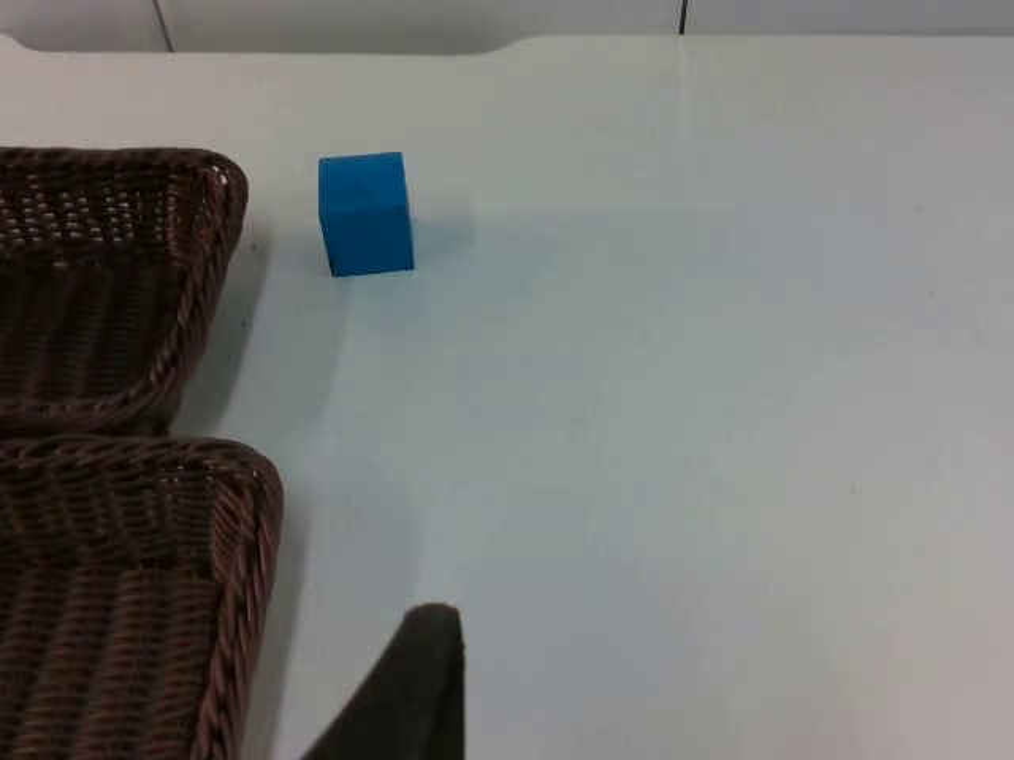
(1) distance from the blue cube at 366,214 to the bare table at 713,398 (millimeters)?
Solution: Straight line: 215 mm.
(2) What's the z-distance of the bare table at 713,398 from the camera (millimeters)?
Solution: Somewhere near 501 mm.
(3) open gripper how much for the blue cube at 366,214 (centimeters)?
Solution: Maybe 4.8 cm.
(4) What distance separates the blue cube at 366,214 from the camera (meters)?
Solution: Roughly 0.539 m from the viewpoint.
